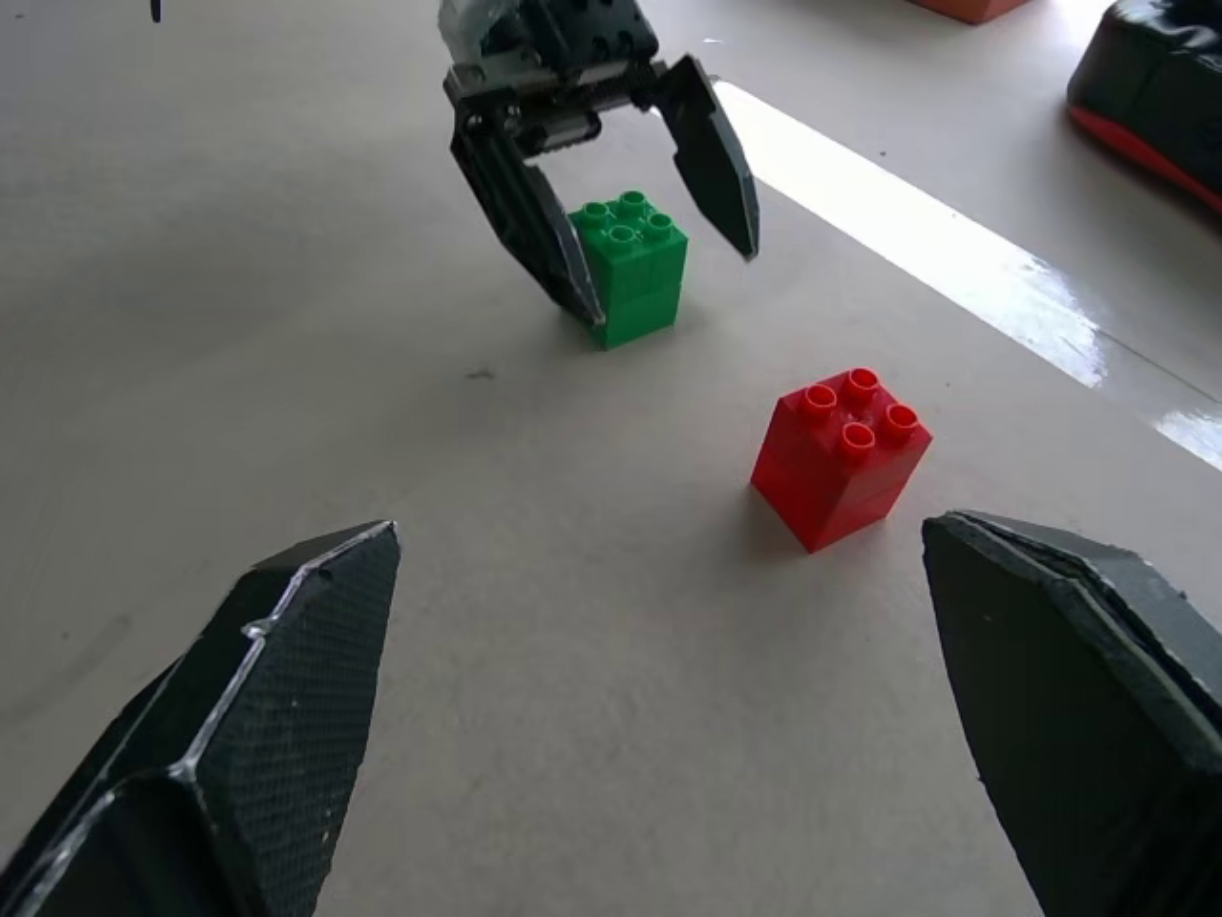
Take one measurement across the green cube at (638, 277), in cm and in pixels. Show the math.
Physical span ~ 4.7 cm
Edge pixels: (622, 195), (649, 334)
Span in pixels = sqrt((649 - 622)**2 + (334 - 195)**2) = 142 px
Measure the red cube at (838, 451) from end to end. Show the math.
Physical span ~ 4.6 cm
Edge pixels: (773, 506), (898, 402)
Span in pixels = sqrt((898 - 773)**2 + (506 - 402)**2) = 163 px
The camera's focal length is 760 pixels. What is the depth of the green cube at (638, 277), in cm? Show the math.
Distance = focal length * physical span / span in pixels = 760 * 4.7 / 142 = 25.2 cm
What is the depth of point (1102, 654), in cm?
6.5
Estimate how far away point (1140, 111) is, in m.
0.360
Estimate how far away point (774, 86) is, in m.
0.401
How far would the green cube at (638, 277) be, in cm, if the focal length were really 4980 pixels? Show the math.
Distance = focal length * physical span / span in pixels = 4980 * 4.7 / 142 = 164.8 cm
